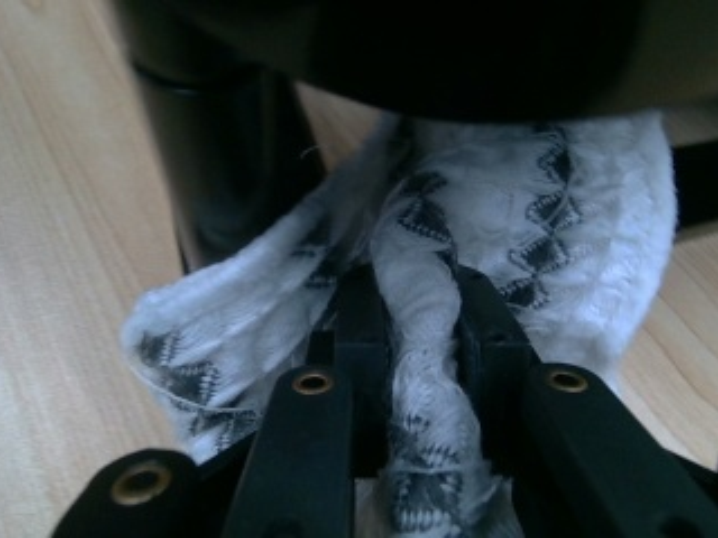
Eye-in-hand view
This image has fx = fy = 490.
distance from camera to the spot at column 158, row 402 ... 9.1 centimeters
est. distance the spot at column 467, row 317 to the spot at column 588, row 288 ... 3.0 centimeters
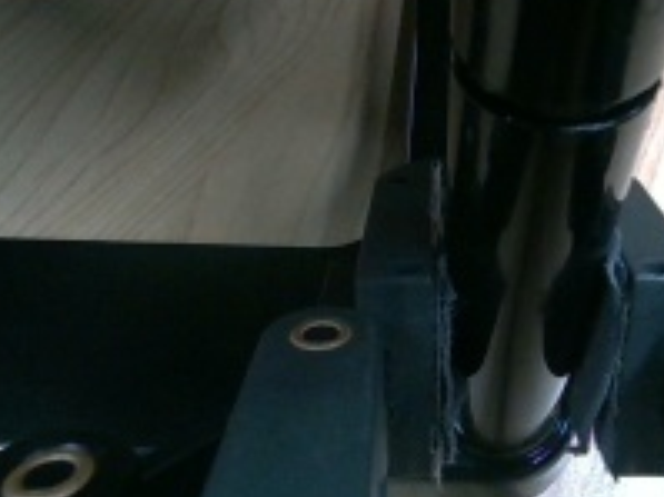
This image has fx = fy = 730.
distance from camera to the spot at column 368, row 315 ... 8.1 centimeters
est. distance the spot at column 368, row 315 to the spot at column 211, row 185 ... 7.9 centimeters
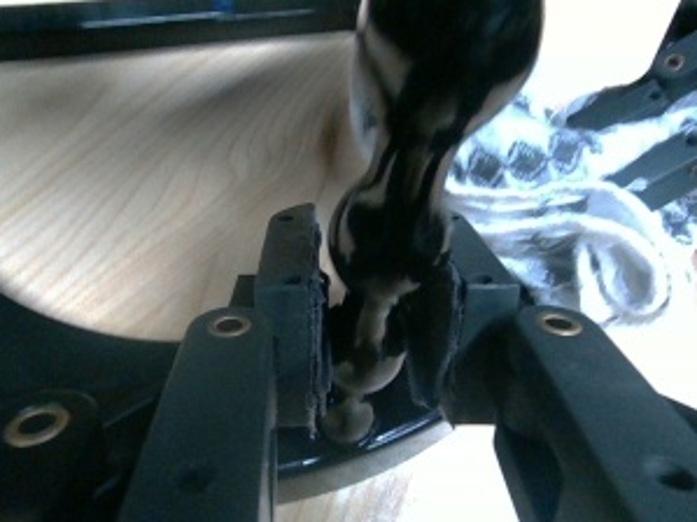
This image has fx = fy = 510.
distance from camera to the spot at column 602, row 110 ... 14.9 centimeters
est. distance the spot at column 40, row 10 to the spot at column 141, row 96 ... 6.6 centimeters
